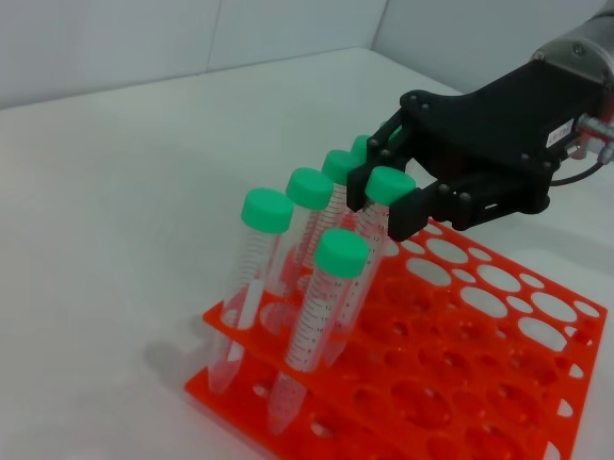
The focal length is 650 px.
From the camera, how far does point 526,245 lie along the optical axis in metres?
0.587

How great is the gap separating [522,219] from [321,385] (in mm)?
410

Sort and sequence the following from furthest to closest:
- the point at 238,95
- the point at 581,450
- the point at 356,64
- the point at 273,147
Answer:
the point at 356,64 → the point at 238,95 → the point at 273,147 → the point at 581,450

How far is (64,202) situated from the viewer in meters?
0.434

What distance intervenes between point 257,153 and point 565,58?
0.956 ft

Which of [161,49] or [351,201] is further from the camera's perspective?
[161,49]

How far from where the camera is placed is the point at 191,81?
2.235 ft

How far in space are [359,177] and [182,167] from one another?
240 millimetres

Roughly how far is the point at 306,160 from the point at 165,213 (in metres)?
0.182

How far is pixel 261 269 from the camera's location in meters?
0.283

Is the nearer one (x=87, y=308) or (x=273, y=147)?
(x=87, y=308)

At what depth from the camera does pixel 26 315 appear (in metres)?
0.341

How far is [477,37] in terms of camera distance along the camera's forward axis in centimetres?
94.7

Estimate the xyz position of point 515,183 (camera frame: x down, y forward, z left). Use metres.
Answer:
(-0.021, 0.302, -0.096)

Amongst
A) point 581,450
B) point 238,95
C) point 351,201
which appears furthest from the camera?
point 238,95

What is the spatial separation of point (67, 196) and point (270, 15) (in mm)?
410

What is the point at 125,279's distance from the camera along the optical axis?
1.271 ft

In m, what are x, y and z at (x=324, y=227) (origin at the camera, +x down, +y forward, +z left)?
(-0.001, 0.339, -0.009)

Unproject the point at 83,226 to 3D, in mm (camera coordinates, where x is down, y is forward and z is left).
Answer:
(-2, 419, 143)

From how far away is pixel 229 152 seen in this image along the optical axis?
569mm

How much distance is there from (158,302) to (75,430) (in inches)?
3.95

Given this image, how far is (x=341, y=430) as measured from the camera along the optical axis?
0.321 meters

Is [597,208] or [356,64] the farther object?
[356,64]
